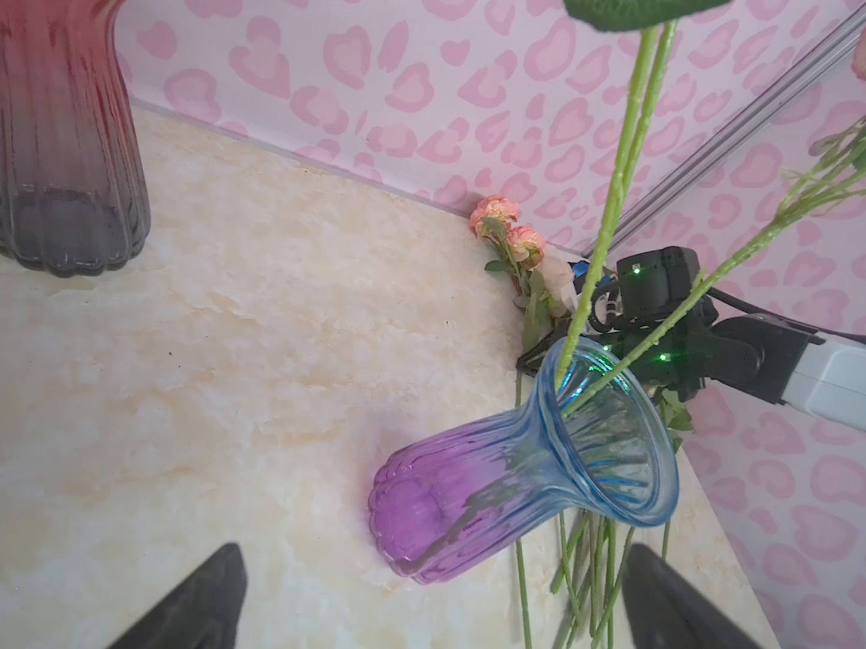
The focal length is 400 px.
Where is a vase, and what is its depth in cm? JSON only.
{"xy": [467, 488], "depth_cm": 26.5}
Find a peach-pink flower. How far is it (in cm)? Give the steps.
Position in the image: (495, 207)
Edge pixels: (470, 222), (519, 206)
Size in the image = √((519 - 470)² + (222 - 206)²) = 52 px
Real size ≈ 8.8 cm
Depth = focal length × real size / size in the image = 400 × 8.8 / 52 = 67.7 cm
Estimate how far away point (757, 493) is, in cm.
65.9
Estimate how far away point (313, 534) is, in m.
0.315
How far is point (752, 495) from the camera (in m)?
0.665
